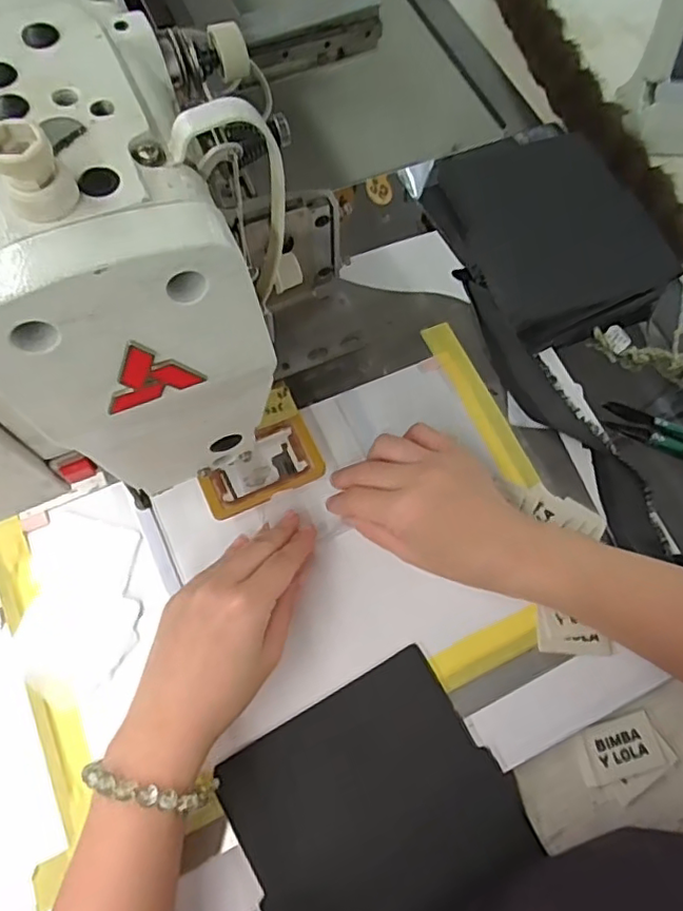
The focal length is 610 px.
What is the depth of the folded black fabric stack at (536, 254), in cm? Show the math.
Opposite edges: (491, 143), (623, 319)
Actual size ≈ 18.6 cm
Apparent size = sqrt((623 - 491)^2 + (319 - 143)^2) = 220 px
Depth = focal length * actual size / apparent size = 610 * 18.6 / 220 = 51.6 cm
